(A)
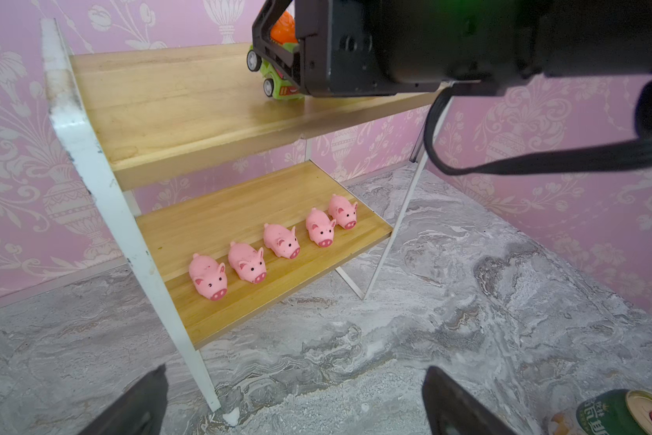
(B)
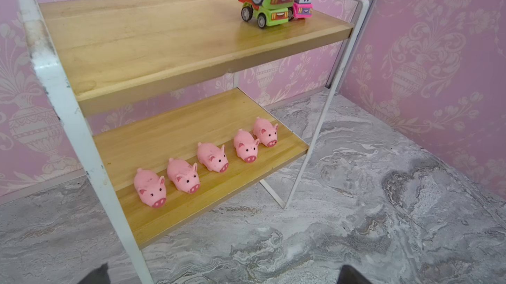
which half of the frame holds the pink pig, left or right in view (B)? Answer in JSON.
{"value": "left"}

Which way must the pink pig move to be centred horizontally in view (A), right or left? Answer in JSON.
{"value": "right"}

